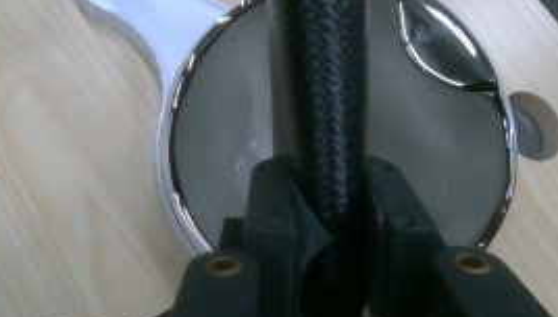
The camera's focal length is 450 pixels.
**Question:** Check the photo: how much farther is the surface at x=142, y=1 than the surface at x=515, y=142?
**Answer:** about 3.4 in

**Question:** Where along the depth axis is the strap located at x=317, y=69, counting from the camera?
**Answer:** about 3.4 in

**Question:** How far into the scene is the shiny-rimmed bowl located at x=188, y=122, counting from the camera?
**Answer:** about 6.5 in

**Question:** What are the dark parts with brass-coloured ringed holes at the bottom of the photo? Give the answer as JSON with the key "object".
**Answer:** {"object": "gripper jaws"}

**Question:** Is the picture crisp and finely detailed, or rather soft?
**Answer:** The picture is rather soft, with little fine detail.

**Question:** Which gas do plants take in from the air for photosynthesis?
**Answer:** Plants take in carbon dioxide for photosynthesis.

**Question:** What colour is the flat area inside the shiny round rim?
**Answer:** It is grey.

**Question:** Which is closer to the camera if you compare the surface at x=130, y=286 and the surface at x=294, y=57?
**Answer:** the surface at x=294, y=57

